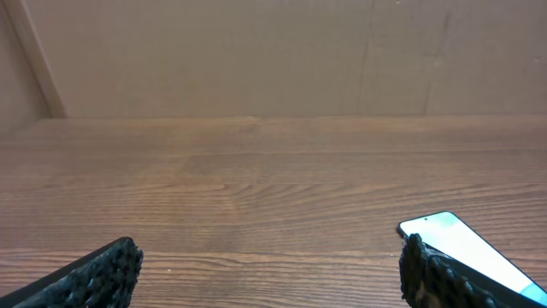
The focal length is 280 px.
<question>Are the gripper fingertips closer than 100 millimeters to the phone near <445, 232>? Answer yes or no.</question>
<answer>no</answer>
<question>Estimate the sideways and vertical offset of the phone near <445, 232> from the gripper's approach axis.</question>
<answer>right: 190 millimeters, then down: 139 millimeters</answer>
